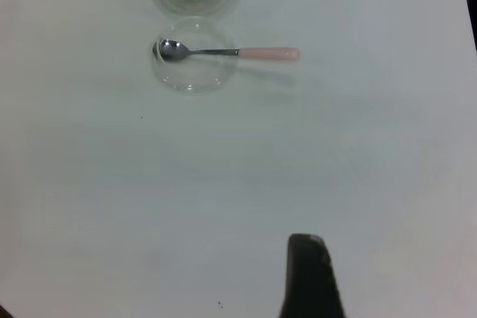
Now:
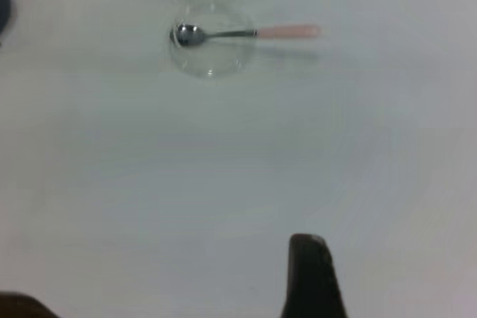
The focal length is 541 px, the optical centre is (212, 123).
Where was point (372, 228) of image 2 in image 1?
[340, 248]
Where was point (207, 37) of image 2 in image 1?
[189, 53]
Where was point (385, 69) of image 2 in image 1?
[360, 95]
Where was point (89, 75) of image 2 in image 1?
[70, 83]
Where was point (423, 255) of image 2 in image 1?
[389, 278]
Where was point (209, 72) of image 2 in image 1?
[189, 88]
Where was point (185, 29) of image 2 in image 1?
[168, 44]
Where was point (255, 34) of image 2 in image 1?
[237, 54]
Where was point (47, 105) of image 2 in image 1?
[26, 110]
